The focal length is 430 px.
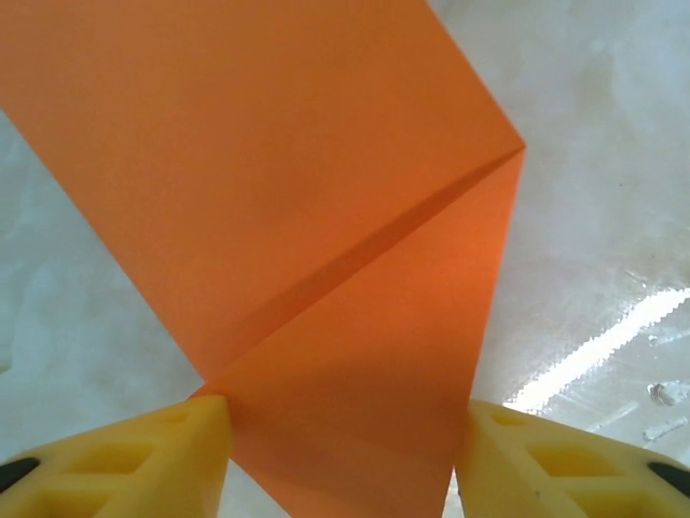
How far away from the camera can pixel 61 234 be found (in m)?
0.12

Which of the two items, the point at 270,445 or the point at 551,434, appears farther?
the point at 270,445

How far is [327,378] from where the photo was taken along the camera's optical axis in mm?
88

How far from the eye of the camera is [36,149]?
113 mm

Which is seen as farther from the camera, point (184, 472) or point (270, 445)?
point (270, 445)

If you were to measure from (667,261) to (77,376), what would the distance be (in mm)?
168

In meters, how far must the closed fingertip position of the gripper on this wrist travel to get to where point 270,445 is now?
0.02

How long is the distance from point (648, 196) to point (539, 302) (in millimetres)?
38

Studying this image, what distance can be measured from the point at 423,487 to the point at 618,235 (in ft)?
0.26

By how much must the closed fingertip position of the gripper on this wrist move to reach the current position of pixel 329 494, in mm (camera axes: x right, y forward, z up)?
(-3, 6, -20)

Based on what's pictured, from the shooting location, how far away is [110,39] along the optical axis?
102mm

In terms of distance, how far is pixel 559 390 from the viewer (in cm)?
11.2

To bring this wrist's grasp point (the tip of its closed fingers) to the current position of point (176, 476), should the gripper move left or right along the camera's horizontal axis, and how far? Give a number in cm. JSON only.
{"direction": "left", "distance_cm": 2.5}

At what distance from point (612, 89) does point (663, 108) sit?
13 millimetres

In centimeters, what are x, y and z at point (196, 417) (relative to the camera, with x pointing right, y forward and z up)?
(-2.6, 7.8, -2.9)

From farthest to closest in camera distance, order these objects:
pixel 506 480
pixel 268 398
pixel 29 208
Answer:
pixel 29 208
pixel 268 398
pixel 506 480

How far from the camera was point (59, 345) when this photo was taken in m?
0.13

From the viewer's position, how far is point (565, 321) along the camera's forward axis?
0.11 m

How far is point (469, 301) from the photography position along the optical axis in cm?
8.1

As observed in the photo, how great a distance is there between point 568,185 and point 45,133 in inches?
5.41

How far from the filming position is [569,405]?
0.369 feet

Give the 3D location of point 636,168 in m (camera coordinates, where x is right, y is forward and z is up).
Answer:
(0.076, 0.106, 0.024)

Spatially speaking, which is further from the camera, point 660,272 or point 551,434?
point 660,272

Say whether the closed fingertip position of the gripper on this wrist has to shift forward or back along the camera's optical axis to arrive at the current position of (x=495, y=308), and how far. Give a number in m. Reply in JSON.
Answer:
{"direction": "forward", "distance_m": 0.019}

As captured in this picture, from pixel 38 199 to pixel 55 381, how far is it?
0.181 ft

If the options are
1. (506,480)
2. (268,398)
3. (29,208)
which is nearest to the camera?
(506,480)

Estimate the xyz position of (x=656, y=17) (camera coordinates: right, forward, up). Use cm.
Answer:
(7.8, 10.3, 6.0)
